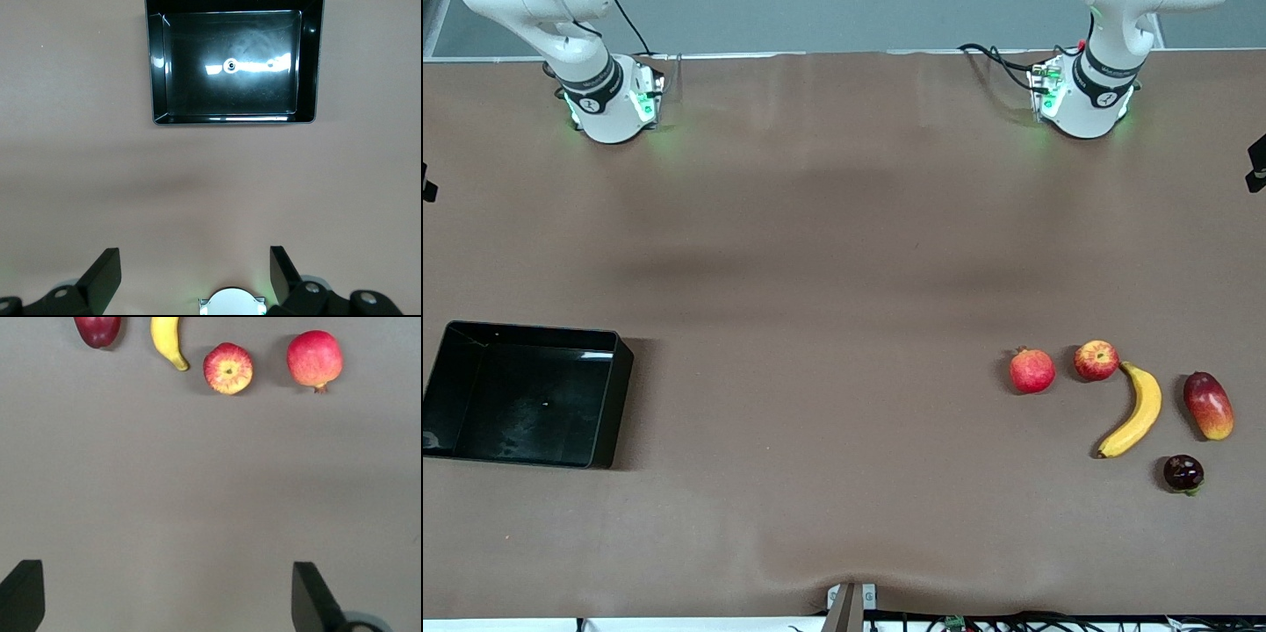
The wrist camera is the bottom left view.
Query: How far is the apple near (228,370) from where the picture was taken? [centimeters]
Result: 58.0 cm
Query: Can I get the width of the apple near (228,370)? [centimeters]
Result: 6.9 cm
